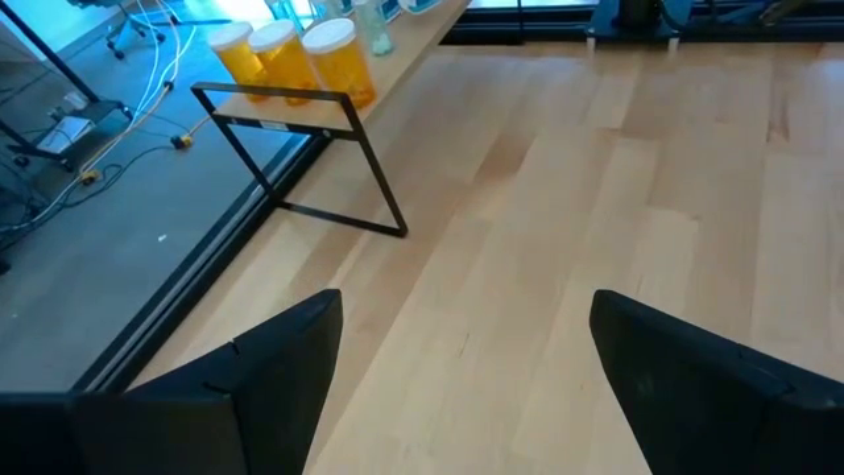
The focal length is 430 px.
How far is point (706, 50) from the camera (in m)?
0.55
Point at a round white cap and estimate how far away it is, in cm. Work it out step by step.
Position in the image: (271, 37)
Edges: (251, 45), (294, 24)
Size in pixels = sqrt((294 - 251)^2 + (45 - 24)^2) = 48 px
Real size ≈ 4.2 cm
Distance = focal length * real size / size in pixels = 430 * 4.2 / 48 = 37.6 cm
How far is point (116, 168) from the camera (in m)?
2.64
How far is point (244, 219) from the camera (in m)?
0.54
